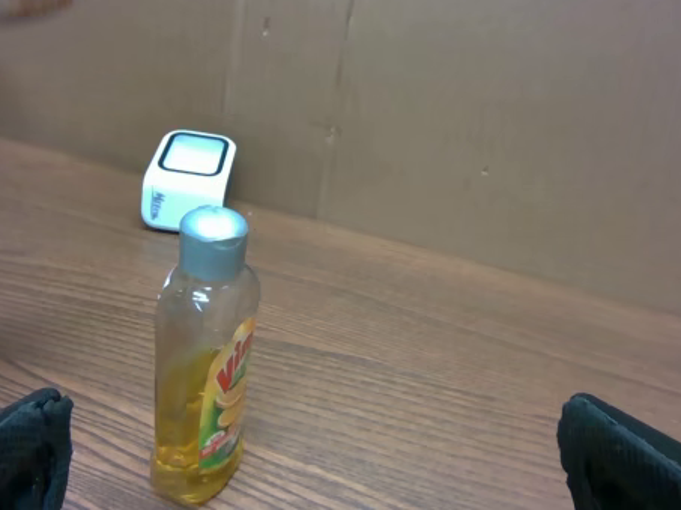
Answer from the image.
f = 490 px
Q: Along the gripper's pointing direction, how far is the fingertip plane from the yellow bottle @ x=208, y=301?
1. 4.6 in
2. 3.2 in
A: 1.
Q: In image terms, is the yellow bottle left of the end effector?
1. Yes
2. No
A: 1.
